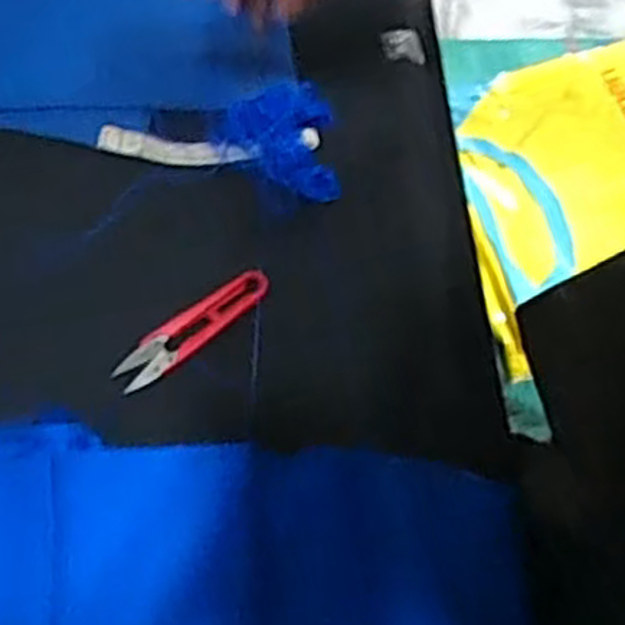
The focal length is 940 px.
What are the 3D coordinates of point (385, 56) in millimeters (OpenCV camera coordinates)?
(50, -177, 652)

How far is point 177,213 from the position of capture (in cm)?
58.4

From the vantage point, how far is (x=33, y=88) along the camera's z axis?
0.61 metres

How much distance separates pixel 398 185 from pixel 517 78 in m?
0.43

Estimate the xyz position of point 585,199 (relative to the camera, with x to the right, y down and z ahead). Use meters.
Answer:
(0.256, -0.113, 0.957)

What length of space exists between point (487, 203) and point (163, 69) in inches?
16.20

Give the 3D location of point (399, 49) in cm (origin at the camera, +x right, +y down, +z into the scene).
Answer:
(6.0, -18.3, 65.7)

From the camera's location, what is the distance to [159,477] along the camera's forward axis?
47.9 centimetres

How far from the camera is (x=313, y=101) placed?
0.61 m

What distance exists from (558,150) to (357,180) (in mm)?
429

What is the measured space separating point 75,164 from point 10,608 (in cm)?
26.9

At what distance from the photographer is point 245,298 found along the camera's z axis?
1.830 ft

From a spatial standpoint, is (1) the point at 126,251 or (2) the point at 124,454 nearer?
(2) the point at 124,454

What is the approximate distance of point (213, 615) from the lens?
491mm

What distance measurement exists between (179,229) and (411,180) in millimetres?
158

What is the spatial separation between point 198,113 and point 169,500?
0.26 metres

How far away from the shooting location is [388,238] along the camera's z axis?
2.015 feet

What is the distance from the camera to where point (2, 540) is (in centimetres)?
47.8

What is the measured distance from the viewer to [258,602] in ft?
1.63
